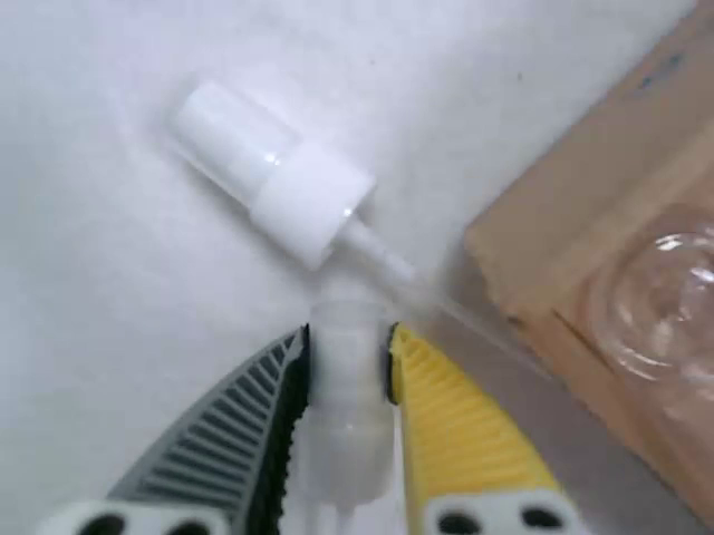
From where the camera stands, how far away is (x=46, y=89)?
0.145 metres

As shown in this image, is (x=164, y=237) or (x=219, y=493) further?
(x=164, y=237)

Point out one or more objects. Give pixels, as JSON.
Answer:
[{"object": "clear bottle", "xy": [667, 307]}, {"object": "cardboard box", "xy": [580, 256]}]

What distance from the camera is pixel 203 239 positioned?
0.150 metres

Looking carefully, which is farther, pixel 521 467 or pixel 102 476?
pixel 102 476

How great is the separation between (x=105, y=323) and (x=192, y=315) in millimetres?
26

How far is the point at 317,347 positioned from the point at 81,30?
111 mm

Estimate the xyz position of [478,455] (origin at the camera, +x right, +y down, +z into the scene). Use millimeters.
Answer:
(22, 34, 92)

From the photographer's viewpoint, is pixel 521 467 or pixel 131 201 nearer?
pixel 521 467

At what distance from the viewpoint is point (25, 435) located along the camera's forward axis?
16.5cm

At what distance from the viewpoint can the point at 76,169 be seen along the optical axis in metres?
0.149

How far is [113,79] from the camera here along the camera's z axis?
144mm

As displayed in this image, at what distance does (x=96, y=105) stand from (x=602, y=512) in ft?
0.658

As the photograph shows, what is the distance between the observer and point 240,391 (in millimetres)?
106

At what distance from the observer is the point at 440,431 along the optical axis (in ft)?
0.324

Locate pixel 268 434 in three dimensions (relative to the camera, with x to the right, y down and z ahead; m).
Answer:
(-0.017, 0.031, 0.095)

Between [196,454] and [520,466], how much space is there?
0.188 feet

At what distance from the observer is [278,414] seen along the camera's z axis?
0.102 m
